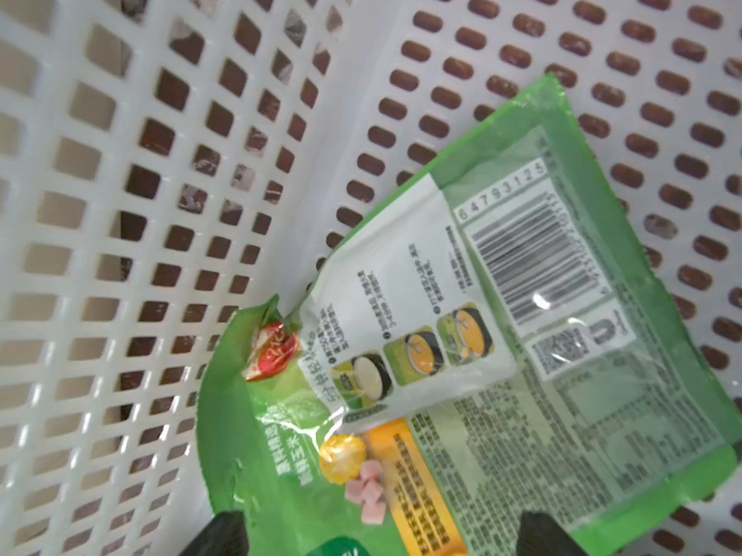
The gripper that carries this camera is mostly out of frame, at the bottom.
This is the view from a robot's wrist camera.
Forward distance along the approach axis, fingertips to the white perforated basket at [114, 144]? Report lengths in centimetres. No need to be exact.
3 centimetres
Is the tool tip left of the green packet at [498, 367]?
yes
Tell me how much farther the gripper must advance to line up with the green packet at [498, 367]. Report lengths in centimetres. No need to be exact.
4 centimetres
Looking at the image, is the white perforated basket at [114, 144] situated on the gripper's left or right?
left
